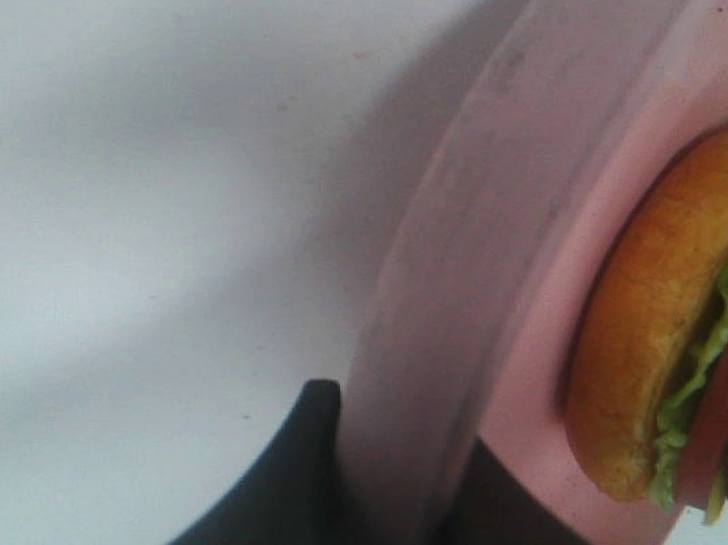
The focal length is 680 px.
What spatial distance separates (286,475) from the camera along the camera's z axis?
8.4 cm

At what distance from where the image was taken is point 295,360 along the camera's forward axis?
19.0 centimetres

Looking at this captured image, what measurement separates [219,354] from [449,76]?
3.72 inches

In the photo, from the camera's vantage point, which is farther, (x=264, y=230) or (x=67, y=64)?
(x=264, y=230)

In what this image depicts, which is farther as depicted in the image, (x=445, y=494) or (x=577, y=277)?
(x=577, y=277)

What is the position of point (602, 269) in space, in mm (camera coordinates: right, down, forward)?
(52, -1, 150)

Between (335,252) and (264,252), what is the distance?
2.0 cm

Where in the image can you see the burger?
(683, 333)

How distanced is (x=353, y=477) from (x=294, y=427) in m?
0.013

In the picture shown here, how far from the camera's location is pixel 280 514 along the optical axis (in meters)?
0.076

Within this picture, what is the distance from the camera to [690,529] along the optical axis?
11.77 inches

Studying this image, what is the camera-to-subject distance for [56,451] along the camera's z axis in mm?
172

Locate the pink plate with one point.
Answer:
[479, 292]

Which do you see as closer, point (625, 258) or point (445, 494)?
point (445, 494)

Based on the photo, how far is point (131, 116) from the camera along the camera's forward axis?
15.1 cm

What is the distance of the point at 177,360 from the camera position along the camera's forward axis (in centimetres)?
17.6

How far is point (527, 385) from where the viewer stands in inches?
6.08

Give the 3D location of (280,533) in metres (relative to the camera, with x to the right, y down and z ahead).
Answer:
(-0.009, 0.027, 0.072)

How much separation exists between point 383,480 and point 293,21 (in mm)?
112
